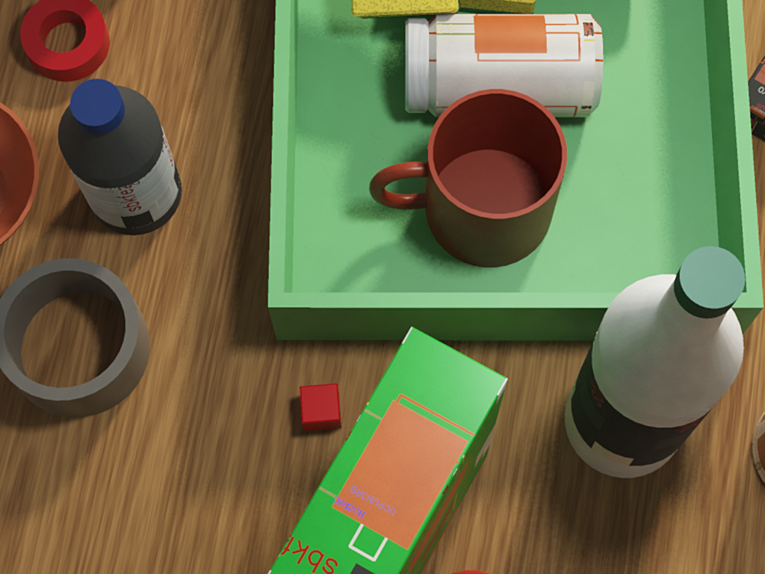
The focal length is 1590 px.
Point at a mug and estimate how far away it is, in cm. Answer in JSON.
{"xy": [488, 175], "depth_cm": 106.4}
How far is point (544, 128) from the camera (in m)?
1.00
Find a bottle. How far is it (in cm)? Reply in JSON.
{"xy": [119, 157], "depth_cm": 95.5}
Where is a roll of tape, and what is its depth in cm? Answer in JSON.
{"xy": [44, 292], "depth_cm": 102.8}
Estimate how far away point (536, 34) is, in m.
1.03
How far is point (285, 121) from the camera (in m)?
1.00
